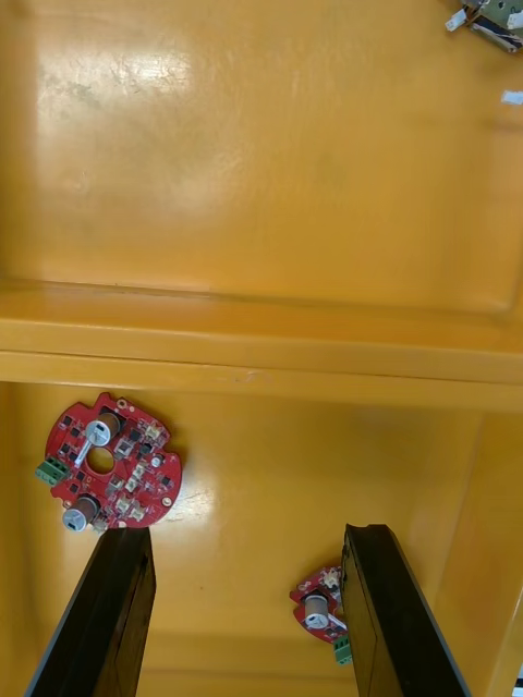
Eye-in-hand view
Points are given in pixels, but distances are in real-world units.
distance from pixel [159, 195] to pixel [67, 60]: 0.079 m
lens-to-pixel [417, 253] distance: 0.243 m
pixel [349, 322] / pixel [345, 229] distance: 0.056 m
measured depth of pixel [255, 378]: 0.196 m
